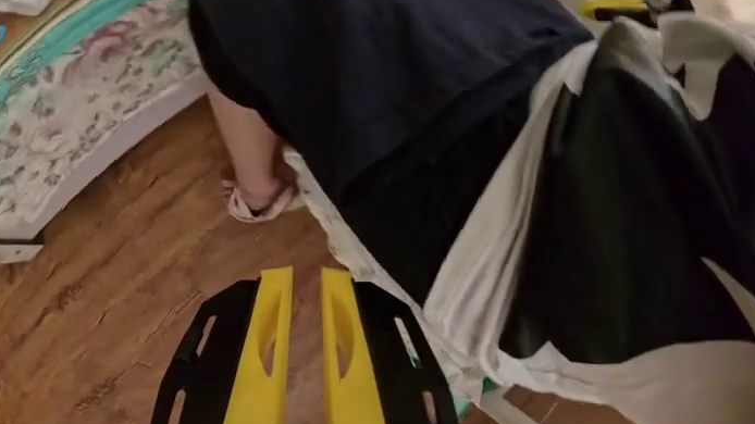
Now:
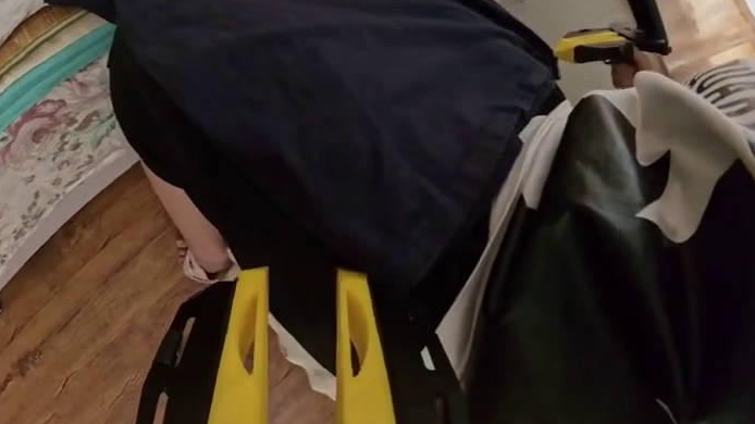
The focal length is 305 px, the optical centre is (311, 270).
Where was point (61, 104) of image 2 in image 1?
[132, 26]
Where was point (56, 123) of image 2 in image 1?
[124, 44]
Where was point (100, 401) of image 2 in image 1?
[136, 336]
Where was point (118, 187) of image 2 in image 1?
[169, 128]
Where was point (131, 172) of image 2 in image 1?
[183, 113]
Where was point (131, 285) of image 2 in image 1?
[175, 222]
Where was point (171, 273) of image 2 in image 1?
[215, 212]
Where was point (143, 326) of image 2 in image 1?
[184, 263]
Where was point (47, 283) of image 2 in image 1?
[92, 219]
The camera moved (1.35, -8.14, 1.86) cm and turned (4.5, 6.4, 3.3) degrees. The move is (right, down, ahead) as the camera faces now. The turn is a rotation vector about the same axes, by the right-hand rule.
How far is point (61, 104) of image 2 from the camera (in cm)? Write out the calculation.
Same point in image 1: (132, 26)
Lens distortion: too large to triangulate
Depth by eye ≈ 24.9 cm
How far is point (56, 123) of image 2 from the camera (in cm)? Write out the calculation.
Same point in image 1: (124, 44)
Lens distortion: too large to triangulate
Depth by eye ≈ 26.5 cm
